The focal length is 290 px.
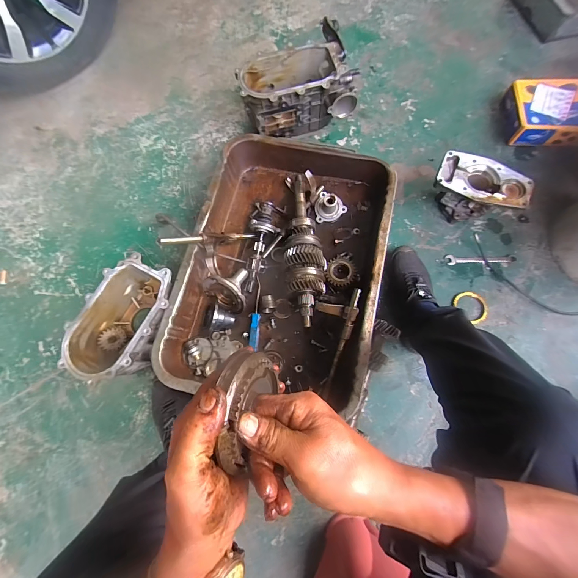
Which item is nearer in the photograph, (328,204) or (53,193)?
(328,204)

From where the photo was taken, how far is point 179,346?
2.211 ft

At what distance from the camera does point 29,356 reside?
717 millimetres

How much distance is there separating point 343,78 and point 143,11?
82.2 centimetres

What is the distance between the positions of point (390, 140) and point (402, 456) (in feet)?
2.680

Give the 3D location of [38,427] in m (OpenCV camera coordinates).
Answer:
(-0.581, 0.321, 0.667)

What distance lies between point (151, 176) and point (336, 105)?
55.6cm

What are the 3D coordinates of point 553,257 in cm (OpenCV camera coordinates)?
(65.7, -7.8, 71.6)

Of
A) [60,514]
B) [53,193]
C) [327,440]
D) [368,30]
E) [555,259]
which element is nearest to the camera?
[327,440]

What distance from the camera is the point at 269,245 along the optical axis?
726 mm

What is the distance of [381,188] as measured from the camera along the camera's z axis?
70.4 cm

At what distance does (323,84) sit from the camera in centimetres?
72.5

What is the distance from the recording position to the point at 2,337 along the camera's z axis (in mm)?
730

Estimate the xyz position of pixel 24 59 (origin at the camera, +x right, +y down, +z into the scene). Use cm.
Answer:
(-76.9, -66.6, 83.6)

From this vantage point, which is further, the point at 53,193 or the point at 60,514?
the point at 53,193

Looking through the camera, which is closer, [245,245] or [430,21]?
[245,245]

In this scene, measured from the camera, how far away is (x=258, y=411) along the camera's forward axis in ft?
0.740

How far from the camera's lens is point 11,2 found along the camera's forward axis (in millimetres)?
745

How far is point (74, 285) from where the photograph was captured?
2.478ft

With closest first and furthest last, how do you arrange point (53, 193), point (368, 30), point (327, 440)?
point (327, 440) → point (53, 193) → point (368, 30)

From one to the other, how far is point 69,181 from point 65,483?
2.574 feet

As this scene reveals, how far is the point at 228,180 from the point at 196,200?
4.95 inches

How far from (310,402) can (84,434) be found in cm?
69.6
